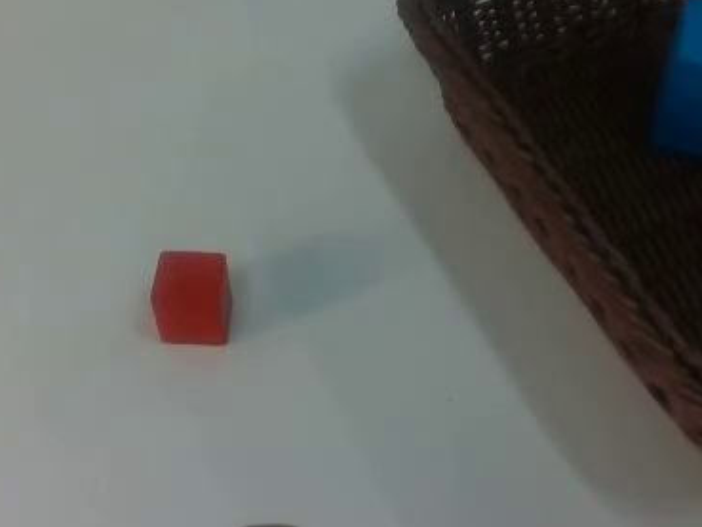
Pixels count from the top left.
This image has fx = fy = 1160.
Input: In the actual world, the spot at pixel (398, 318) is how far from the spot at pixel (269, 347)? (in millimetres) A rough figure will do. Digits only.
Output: 57
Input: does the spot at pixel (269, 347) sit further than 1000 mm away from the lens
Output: No
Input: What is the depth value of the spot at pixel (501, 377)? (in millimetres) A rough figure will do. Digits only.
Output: 483
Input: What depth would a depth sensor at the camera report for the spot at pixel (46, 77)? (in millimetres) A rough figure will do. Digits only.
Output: 617
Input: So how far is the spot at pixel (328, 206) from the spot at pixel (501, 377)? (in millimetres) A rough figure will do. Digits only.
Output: 124
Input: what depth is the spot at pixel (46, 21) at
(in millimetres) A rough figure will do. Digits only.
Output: 649
